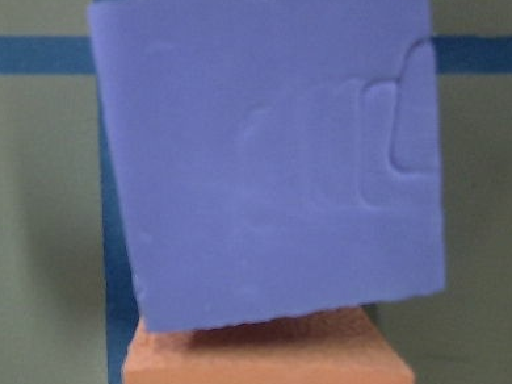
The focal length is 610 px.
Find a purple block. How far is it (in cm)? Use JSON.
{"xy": [271, 103], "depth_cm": 10.6}
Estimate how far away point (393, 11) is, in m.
0.103
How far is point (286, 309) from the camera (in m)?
0.113
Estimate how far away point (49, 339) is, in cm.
18.5
